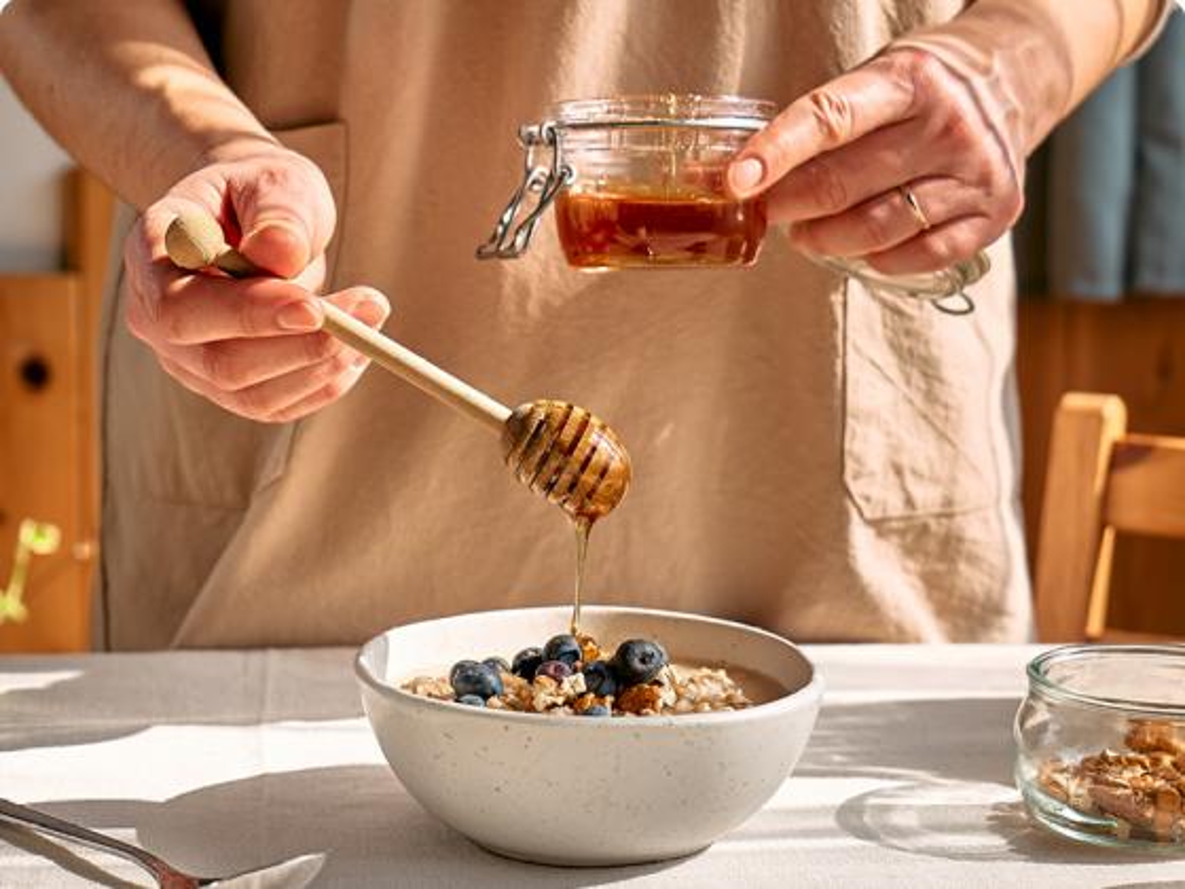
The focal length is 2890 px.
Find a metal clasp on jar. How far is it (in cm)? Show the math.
Location: (530, 191)
Endpoints: (502, 257), (555, 125)
Size in the image = √((555 - 502)² + (257 - 125)²) = 142 px
Physical size ≈ 5.4 cm
Distance = focal length · physical size / size in the image = 2890 · 5.4 / 142 = 109.9 cm
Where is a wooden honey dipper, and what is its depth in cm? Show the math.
Location: (525, 430)
Endpoints: (170, 227), (627, 490)
Size in the image = √((627 - 170)² + (490 - 227)²) = 527 px
Physical size ≈ 18.4 cm
Distance = focal length · physical size / size in the image = 2890 · 18.4 / 527 = 100.9 cm
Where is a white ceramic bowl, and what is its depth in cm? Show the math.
Location: (589, 756)
Endpoints: (373, 727), (800, 748)
Size in the image = √((800 - 373)² + (748 - 727)²) = 428 px
Physical size ≈ 13.8 cm
Distance = focal length · physical size / size in the image = 2890 · 13.8 / 428 = 93.2 cm
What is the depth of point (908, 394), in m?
1.327
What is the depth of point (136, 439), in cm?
135.7
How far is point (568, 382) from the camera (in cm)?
128.5
